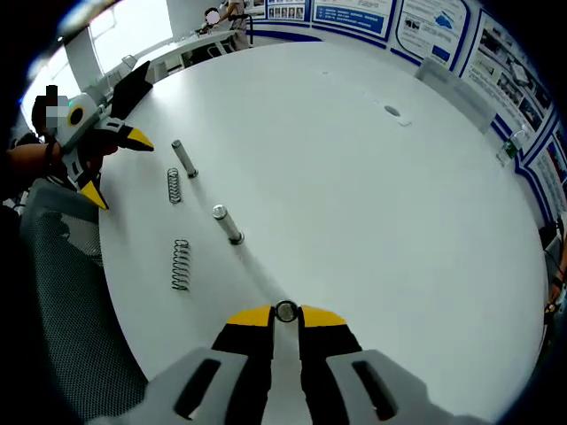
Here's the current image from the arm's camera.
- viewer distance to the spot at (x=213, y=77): 38.2 centimeters
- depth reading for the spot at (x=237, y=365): 4.7 centimeters
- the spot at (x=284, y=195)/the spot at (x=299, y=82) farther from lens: the spot at (x=299, y=82)
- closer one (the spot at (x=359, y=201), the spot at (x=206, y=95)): the spot at (x=359, y=201)
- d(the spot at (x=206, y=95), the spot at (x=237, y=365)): 46.2 centimeters
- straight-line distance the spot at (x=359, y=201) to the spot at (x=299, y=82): 32.8 centimeters
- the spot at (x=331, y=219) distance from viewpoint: 19.8 centimeters
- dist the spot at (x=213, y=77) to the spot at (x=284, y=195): 45.6 centimeters
